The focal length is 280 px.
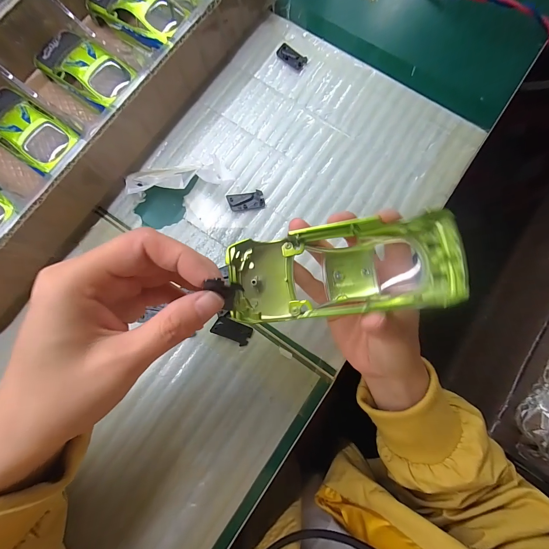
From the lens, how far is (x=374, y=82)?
279 millimetres

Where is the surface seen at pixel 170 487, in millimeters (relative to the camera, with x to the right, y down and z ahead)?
(-85, 173, 226)

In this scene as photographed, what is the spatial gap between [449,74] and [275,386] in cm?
36.4

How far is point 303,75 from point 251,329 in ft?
0.85

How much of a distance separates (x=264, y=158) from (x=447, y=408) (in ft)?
0.95

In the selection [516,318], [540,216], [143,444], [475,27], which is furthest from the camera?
[540,216]

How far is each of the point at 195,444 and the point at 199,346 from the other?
0.256 feet

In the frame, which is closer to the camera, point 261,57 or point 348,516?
point 348,516

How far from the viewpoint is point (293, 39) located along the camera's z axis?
0.29 meters

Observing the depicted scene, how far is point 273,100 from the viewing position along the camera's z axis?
0.932 ft

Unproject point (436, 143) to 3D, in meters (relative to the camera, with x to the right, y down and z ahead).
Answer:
(0.159, -0.129, 0.273)

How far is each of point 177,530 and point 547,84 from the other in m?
0.98

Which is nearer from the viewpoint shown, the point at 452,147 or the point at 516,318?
the point at 452,147

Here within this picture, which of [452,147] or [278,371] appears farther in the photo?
[452,147]

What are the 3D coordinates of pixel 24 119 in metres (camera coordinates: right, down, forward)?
(-0.213, -0.132, 0.237)

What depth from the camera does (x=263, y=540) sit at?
25.7 cm

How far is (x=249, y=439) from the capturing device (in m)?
0.23

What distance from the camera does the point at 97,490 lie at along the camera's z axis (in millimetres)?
228

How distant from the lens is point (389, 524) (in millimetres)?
224

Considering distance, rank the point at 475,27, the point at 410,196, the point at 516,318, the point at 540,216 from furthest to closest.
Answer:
the point at 540,216 → the point at 516,318 → the point at 475,27 → the point at 410,196

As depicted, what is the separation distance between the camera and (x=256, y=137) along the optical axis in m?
0.28

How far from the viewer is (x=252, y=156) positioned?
274mm

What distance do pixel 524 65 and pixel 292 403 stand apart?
1.345ft
